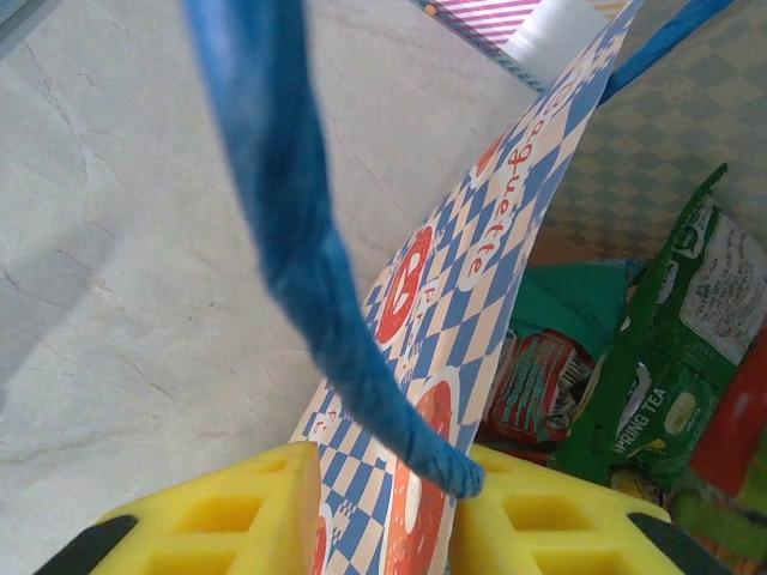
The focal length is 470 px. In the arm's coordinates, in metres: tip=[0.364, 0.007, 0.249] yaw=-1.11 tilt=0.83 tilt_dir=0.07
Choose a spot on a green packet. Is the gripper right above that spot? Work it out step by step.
Green packet: pixel (696, 310)
Where the gripper would land: (240, 446)
Offset right in the picture ≈ 0.153 m
Offset up in the picture ≈ 0.051 m
Picture right, in the arm's axes = (cos(yaw), sin(yaw)) = (cos(-1.11), sin(-1.11)) = (0.445, -0.896)
Picture up, in the arm's axes = (-sin(yaw), cos(yaw)) = (0.896, 0.445)
Move = offset right * picture right + offset up * picture up = 0.153 * (0.445, -0.896) + 0.051 * (0.896, 0.445) = (0.114, -0.114) m
Target = tip + move = (0.364, 0.007) + (0.114, -0.114) = (0.478, -0.107) m
Length of the move = sqrt(0.114^2 + (-0.114)^2) = 0.161 m
Lined up (within 0.02 m)? 0.161 >= 0.02, so no
